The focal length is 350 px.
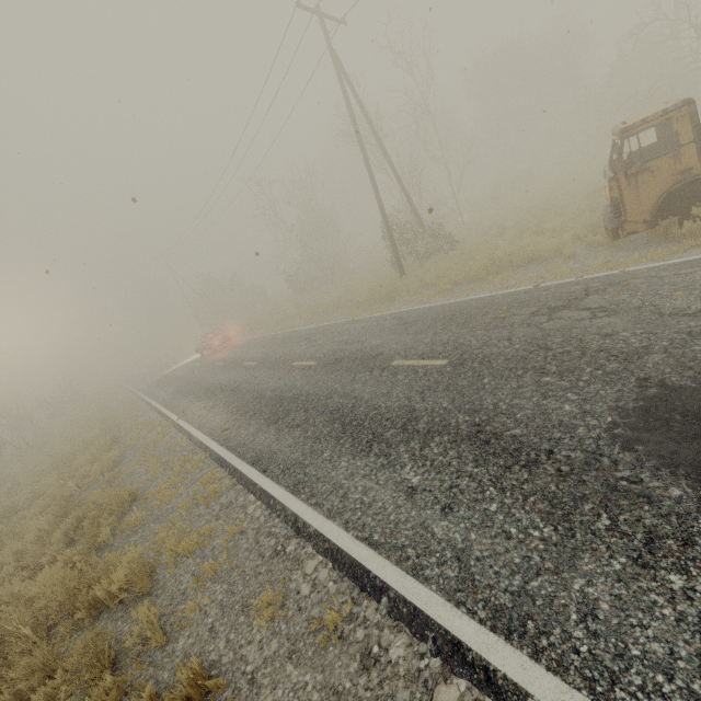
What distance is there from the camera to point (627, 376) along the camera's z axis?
4129 mm

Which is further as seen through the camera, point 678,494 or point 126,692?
point 126,692

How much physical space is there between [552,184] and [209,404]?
78.0 ft

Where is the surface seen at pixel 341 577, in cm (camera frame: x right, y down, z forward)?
(-10, 244, 376)

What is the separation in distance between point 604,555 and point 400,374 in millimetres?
4696

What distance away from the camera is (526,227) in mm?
14719

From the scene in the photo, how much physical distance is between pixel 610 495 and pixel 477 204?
96.0ft

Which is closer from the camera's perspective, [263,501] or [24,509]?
[263,501]

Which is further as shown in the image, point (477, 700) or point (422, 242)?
point (422, 242)

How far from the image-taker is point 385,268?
22922 millimetres

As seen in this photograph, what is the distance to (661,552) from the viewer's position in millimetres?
2502

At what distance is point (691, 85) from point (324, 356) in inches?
1168

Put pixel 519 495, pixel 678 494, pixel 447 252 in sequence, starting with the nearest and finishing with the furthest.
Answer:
1. pixel 678 494
2. pixel 519 495
3. pixel 447 252

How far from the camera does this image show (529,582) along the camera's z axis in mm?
2750

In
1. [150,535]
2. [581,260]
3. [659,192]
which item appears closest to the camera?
[150,535]

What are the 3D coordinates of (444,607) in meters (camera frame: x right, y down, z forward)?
(0.78, 2.13, 2.91)

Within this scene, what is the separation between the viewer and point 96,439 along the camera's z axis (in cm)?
1438

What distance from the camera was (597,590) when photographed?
8.17ft

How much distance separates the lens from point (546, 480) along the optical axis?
3.44 meters

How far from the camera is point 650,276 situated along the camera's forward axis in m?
6.18

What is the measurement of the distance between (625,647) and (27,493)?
1728cm
